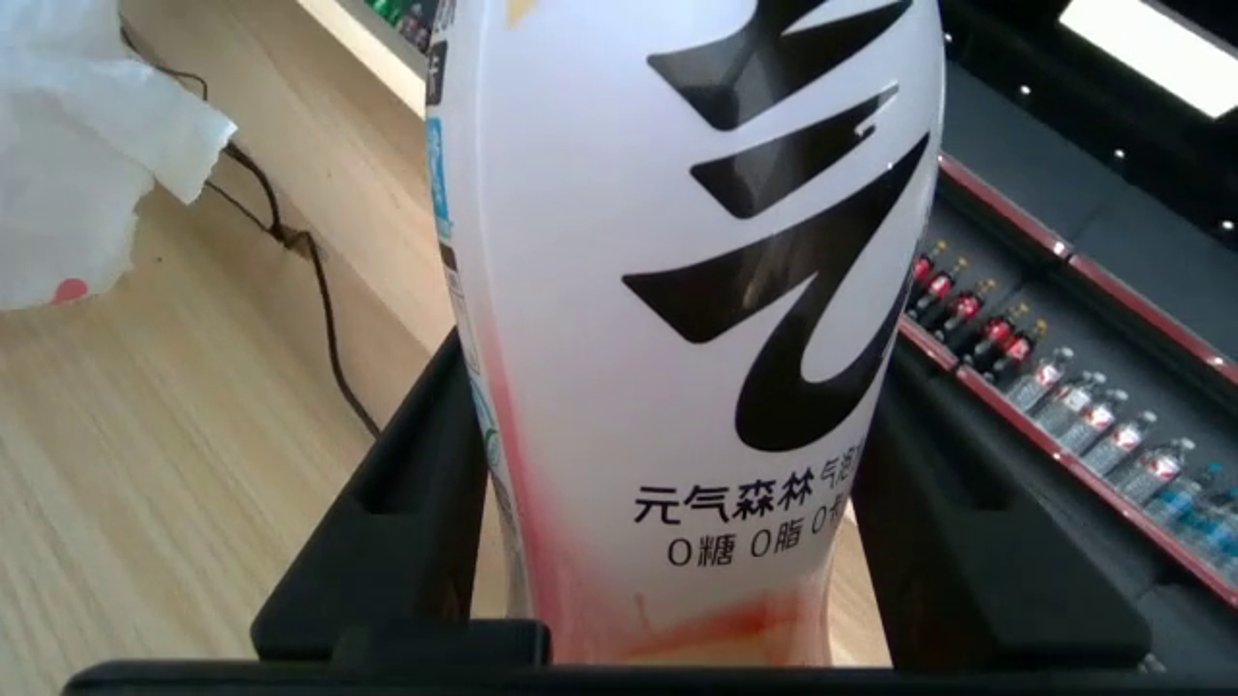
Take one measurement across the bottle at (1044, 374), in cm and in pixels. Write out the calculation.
Actual size: about 20.9 cm
Edges: (1014, 405), (1070, 348)
Size in pixels = sqrt((1070 - 1014)^2 + (405 - 348)^2) = 80 px
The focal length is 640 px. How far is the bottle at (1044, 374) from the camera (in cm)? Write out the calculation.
Distance = focal length * actual size / size in pixels = 640 * 20.9 / 80 = 167.2 cm
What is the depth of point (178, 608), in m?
0.216
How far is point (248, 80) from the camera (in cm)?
56.9
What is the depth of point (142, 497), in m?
0.238
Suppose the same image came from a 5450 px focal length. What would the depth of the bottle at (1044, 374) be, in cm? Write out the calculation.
Distance = focal length * actual size / size in pixels = 5450 * 20.9 / 80 = 1423.8 cm
